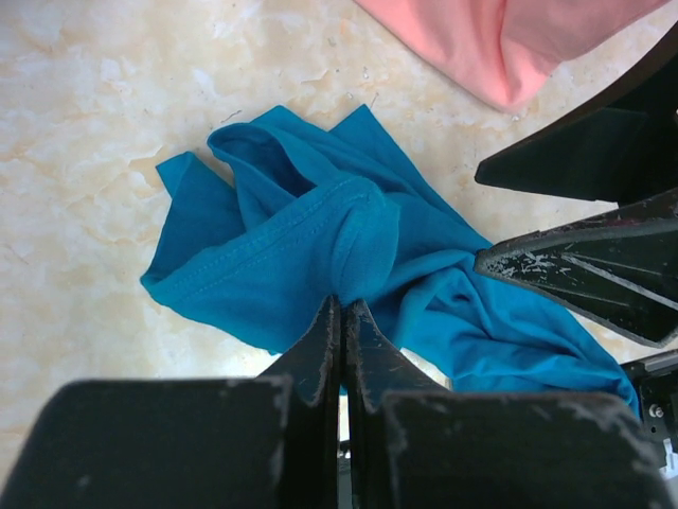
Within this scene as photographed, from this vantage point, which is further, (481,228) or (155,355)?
(481,228)

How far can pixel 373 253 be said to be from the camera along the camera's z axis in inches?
6.38

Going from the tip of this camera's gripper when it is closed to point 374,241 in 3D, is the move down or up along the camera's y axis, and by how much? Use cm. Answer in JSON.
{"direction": "up", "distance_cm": 2.5}

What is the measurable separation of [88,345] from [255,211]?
16.6cm

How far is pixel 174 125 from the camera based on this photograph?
1.044ft

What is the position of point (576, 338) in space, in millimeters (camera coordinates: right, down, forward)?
(206, 74, 363)

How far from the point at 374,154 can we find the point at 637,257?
0.765ft

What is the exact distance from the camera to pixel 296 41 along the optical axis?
34.4 cm

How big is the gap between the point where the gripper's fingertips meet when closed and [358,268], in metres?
0.018

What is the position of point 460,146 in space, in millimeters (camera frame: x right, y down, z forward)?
(108, -101, 385)

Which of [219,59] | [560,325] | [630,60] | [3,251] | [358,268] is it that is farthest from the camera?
[630,60]

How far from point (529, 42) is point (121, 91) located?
32.1cm

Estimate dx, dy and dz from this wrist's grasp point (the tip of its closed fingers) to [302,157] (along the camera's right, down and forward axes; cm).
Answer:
(-2.8, -8.1, 11.4)

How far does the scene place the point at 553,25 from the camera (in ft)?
0.989

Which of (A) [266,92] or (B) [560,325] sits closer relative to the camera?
(A) [266,92]

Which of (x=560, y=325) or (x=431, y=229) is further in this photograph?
(x=560, y=325)

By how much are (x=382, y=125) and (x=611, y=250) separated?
0.246 metres

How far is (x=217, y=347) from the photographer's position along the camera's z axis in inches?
12.84

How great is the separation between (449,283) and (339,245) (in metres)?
0.184

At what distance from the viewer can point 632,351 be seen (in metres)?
0.440

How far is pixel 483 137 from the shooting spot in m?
0.392

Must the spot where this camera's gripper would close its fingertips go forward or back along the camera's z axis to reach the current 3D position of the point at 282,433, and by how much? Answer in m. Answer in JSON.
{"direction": "back", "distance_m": 0.116}

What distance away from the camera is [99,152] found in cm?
30.4

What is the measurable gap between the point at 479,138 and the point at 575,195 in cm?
18.2

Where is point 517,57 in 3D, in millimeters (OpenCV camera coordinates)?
(147, -167, 348)

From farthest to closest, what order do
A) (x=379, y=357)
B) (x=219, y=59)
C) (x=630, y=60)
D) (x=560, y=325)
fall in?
(x=630, y=60), (x=560, y=325), (x=219, y=59), (x=379, y=357)

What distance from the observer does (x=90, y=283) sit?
0.991 feet
